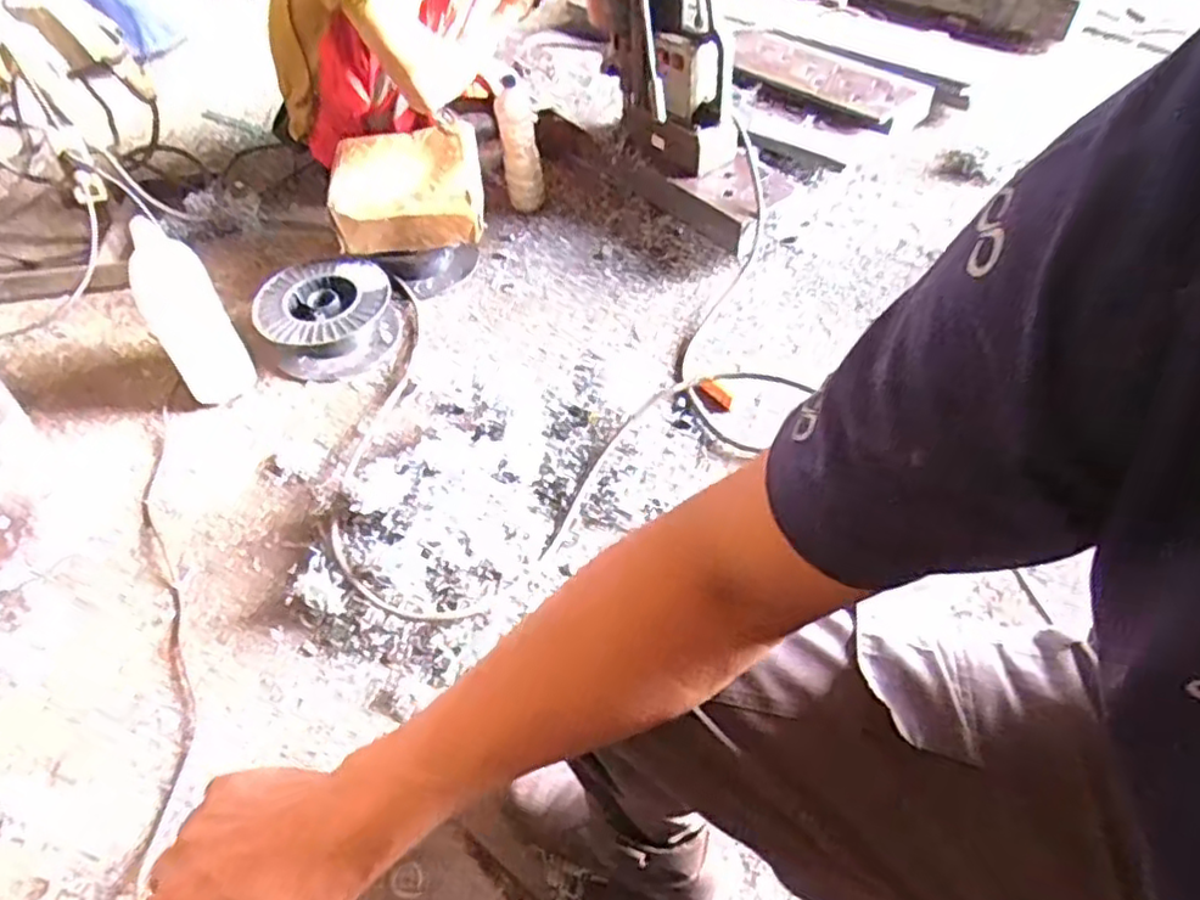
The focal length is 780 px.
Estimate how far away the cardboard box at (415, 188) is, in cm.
163.1
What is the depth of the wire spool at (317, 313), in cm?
157.1
